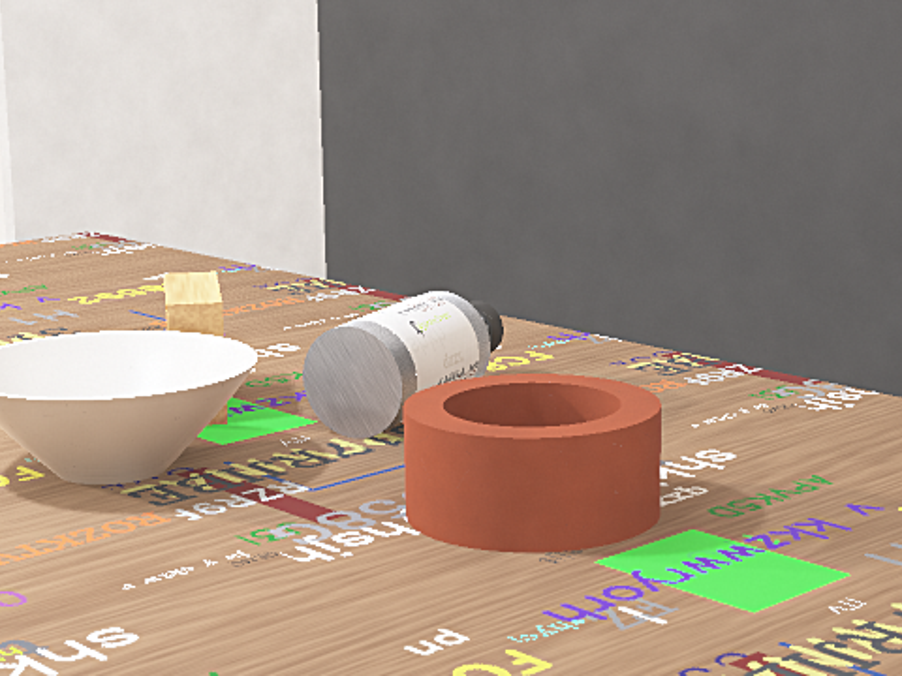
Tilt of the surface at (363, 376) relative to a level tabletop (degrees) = 90
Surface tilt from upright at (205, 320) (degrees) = 0
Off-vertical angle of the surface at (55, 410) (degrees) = 33
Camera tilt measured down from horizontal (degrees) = 13
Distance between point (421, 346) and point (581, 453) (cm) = 20.1
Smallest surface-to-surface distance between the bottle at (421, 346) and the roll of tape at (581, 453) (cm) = 7.2
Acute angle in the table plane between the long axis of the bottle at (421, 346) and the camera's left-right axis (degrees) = 62
